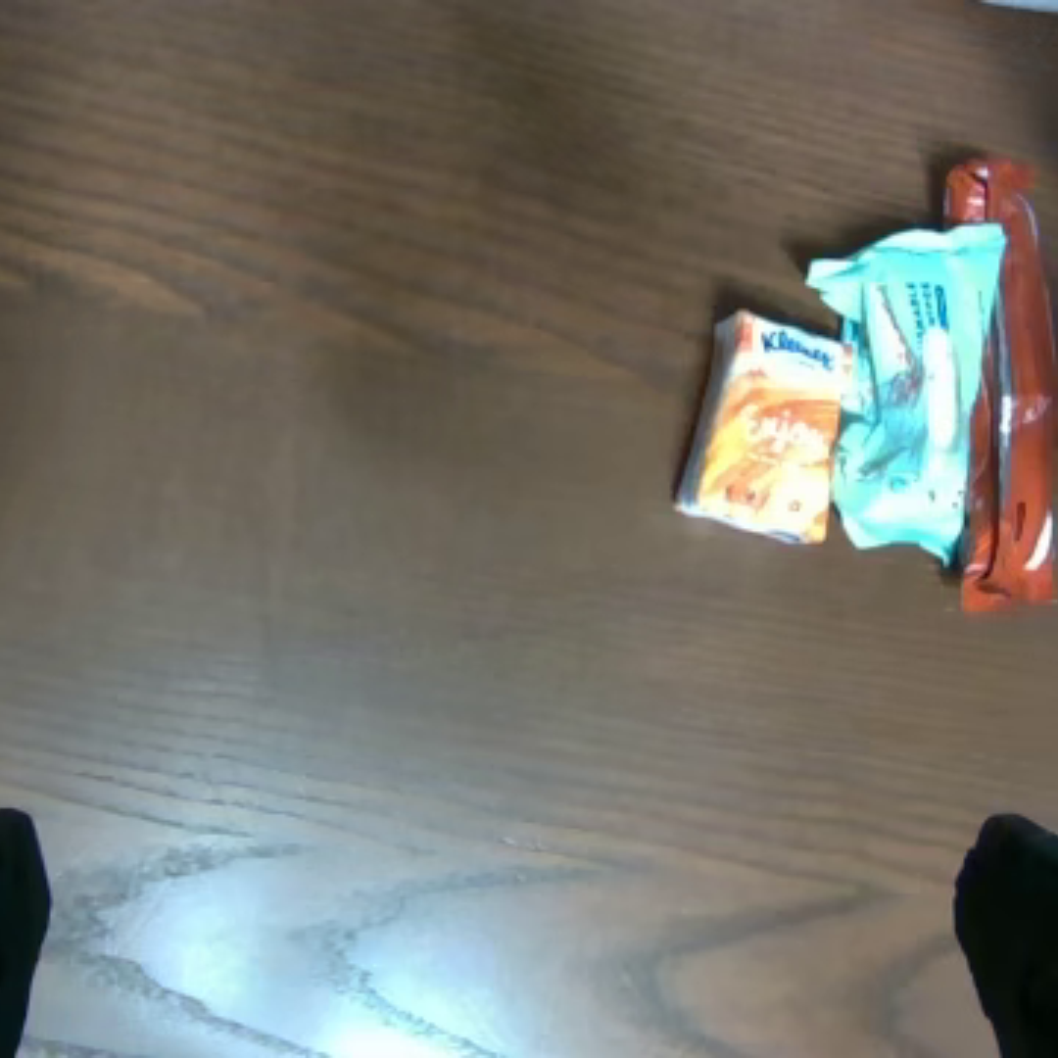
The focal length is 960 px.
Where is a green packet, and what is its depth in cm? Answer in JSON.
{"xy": [909, 292], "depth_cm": 33.6}
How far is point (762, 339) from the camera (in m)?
0.334
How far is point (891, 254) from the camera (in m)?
0.340
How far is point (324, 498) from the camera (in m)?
0.343
